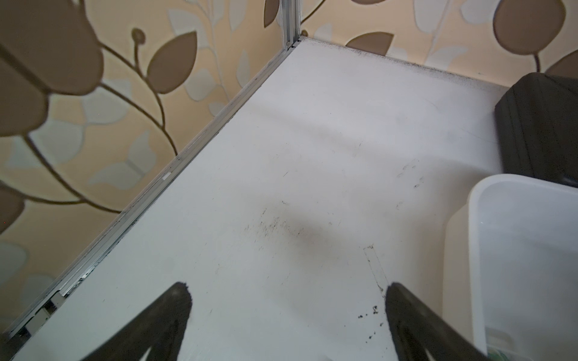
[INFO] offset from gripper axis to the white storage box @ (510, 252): 249 millimeters right and 82 millimeters down
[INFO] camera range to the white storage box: 226 millimeters
